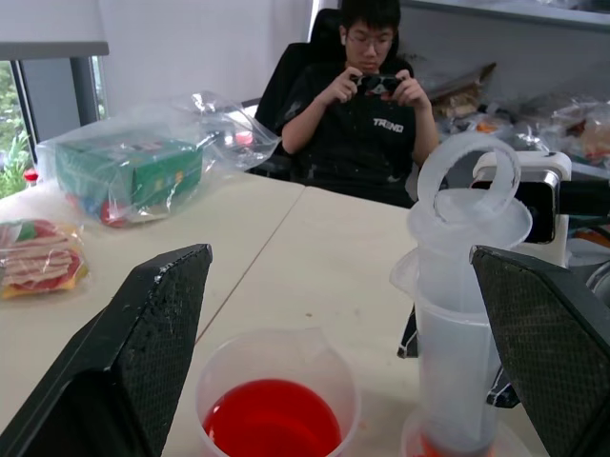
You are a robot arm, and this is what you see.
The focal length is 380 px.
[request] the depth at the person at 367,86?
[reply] Measured from the camera, the person at 367,86 is 1048 mm away.
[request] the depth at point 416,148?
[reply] Measured from the camera, point 416,148 is 1210 mm away.
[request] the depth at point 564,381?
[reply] Measured from the camera, point 564,381 is 65 mm away.
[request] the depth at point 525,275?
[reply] Measured from the camera, point 525,275 is 78 mm away.
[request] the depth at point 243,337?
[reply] Measured from the camera, point 243,337 is 252 mm away.
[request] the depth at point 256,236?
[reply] Measured from the camera, point 256,236 is 541 mm away.
